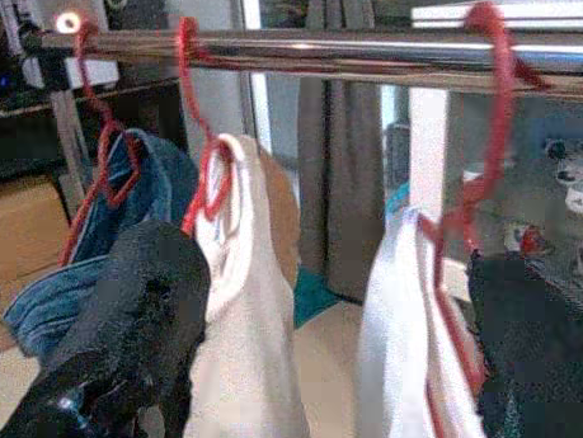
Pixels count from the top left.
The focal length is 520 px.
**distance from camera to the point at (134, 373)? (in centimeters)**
6.5 centimeters

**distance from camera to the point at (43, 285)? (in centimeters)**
33.3 centimeters

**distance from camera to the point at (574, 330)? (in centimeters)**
6.8 centimeters

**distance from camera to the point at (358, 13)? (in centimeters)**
119.2 centimeters

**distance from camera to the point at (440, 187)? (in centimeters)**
81.9 centimeters

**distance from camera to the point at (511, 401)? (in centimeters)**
8.0 centimeters

